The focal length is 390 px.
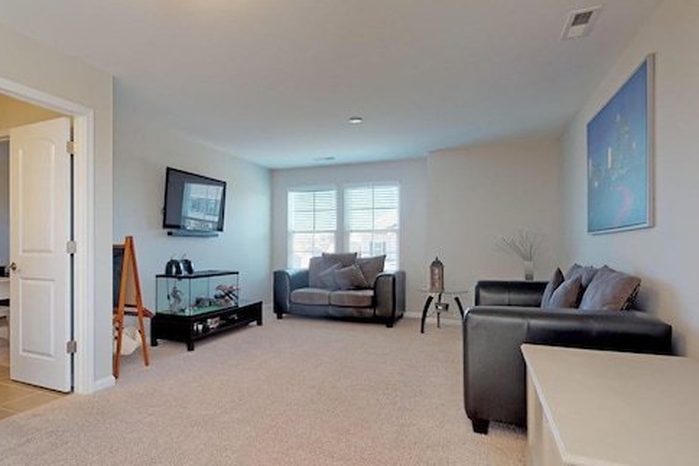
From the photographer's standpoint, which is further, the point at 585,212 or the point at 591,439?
the point at 585,212

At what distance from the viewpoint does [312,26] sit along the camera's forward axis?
2.30m

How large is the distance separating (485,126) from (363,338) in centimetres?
273

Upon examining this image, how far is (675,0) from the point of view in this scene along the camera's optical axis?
2.02 metres

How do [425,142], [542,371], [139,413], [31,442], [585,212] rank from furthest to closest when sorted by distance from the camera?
1. [425,142]
2. [585,212]
3. [139,413]
4. [31,442]
5. [542,371]

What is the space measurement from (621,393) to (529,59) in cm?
236

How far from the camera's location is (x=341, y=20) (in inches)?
88.6

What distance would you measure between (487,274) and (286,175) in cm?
354

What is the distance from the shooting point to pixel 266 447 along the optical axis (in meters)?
1.97

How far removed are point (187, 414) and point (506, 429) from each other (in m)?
1.92

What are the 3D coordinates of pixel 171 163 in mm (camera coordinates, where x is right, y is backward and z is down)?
(-2086, -4431, -803)

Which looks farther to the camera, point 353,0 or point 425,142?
point 425,142

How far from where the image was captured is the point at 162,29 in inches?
89.9

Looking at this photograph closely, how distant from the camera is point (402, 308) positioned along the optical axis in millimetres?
5498

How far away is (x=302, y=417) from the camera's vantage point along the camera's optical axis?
2340 mm

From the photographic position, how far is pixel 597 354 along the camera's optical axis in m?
1.65

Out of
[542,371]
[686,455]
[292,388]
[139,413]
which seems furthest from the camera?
[292,388]

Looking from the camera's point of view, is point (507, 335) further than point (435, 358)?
No

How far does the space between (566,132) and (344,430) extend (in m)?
4.12

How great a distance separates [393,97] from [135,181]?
2758 millimetres

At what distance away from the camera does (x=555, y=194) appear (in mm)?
5083

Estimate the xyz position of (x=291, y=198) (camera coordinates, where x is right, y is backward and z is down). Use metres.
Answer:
(-1.01, -6.58, -0.58)

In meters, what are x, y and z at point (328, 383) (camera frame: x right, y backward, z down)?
(-0.17, -2.95, 1.16)
